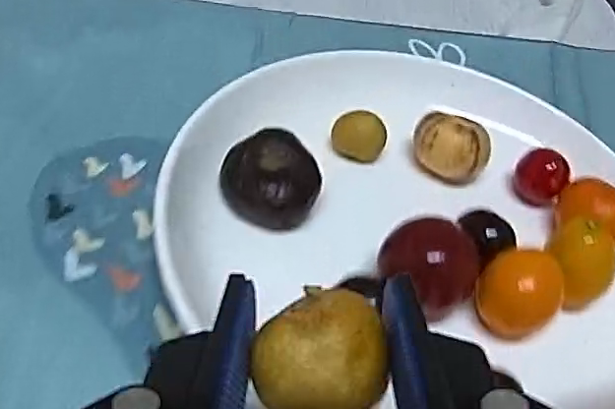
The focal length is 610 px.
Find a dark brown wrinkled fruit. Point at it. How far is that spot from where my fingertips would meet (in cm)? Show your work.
Where the fingertips would meet: pixel (315, 293), depth ≈ 13.1 cm
Dark brown wrinkled fruit: pixel (270, 180), depth ≈ 25.9 cm
Ahead = object depth - fingertip depth = 25.9 - 13.1 = 12.8 cm
Right of the fingertips ≈ -2.0 cm
Down from the fingertips ≈ -1.6 cm
Total distance = sqrt(ahead^2 + right^2 + down^2) = sqrt(12.8^2 + (-2.0)^2 + (-1.6)^2) = 13.1 cm
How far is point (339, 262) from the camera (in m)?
0.262
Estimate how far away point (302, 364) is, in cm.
10.5
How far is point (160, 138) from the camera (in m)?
0.305
